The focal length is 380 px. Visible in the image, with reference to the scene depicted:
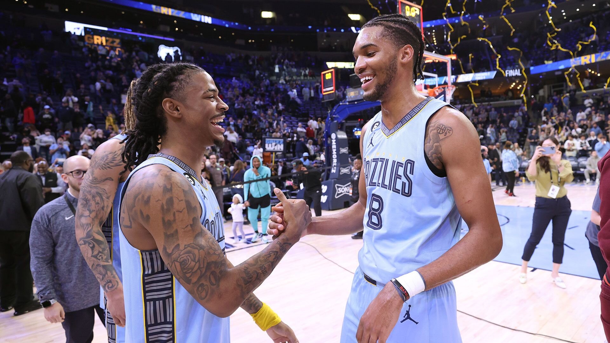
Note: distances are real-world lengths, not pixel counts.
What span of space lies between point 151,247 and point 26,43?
1784cm

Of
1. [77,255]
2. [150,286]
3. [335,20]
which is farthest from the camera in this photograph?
[335,20]

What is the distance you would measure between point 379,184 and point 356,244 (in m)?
5.38

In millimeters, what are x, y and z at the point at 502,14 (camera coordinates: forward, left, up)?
(23484, -12051, 9569)

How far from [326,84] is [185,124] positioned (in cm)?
1011

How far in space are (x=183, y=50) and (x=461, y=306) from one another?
71.0 feet

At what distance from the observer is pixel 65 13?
19781 mm

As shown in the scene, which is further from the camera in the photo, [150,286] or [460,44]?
[460,44]

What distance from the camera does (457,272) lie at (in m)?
1.32

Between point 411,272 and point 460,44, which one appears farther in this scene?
point 460,44

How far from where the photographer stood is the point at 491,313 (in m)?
3.91

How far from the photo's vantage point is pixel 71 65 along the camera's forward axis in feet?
52.3

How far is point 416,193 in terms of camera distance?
1534mm

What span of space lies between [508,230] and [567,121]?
13.8 m

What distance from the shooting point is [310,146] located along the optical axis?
1433 cm

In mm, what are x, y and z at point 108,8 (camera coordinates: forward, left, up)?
(21766, 11097, 9210)

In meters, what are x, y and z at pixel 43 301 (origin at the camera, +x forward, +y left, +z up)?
(2.48, 1.69, -0.84)

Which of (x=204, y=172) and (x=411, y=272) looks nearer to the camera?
(x=411, y=272)

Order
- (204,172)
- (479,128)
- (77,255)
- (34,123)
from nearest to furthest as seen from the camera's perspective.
(77,255)
(204,172)
(34,123)
(479,128)

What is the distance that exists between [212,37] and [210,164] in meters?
19.6

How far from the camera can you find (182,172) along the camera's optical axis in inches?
57.6

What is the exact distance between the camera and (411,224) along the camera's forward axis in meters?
1.54

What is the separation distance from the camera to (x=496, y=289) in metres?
4.54
